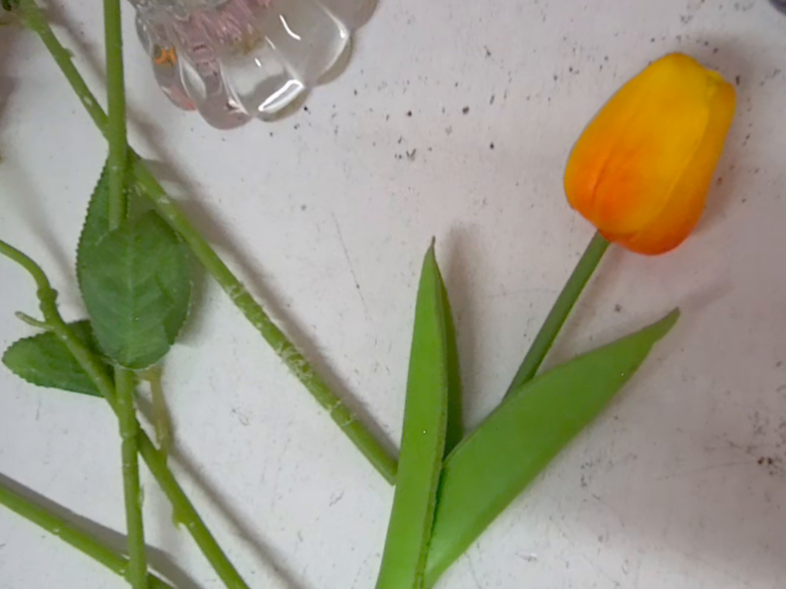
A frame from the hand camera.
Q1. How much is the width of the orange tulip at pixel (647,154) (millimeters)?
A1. Probably around 32 millimeters.

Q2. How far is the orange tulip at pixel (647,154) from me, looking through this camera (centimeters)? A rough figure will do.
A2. Looks like 16 centimeters.

